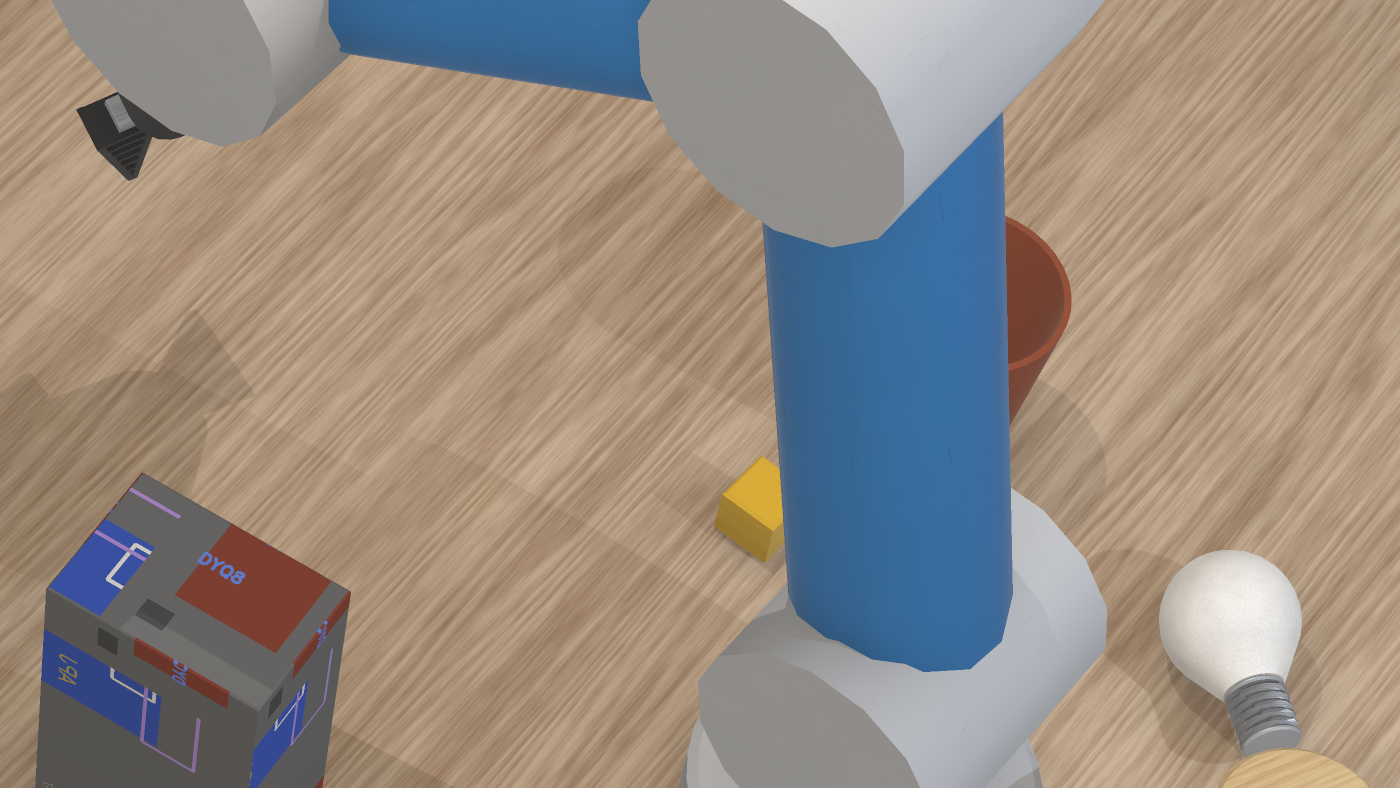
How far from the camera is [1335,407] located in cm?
214.5

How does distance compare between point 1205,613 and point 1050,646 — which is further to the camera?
point 1205,613

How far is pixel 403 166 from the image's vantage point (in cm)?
215.1

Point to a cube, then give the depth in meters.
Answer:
[754, 510], 2.039 meters

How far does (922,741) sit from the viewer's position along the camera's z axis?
182.5 centimetres

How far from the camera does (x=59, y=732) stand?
6.156 feet

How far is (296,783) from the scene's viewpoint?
189.3 centimetres

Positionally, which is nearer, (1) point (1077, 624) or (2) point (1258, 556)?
(1) point (1077, 624)

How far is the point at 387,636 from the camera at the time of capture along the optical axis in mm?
2012

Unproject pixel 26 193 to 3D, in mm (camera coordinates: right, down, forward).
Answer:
(-286, -85, 2115)

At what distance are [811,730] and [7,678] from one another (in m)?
0.342

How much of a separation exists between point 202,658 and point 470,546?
0.264m

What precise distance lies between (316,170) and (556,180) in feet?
0.342

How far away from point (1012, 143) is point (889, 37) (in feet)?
2.045

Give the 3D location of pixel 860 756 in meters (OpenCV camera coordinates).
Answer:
(0.059, 0.134, 1.839)

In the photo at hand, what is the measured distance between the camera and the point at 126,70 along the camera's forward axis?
1.737m

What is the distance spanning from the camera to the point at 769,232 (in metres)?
1.708

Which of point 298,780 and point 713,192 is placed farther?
point 713,192
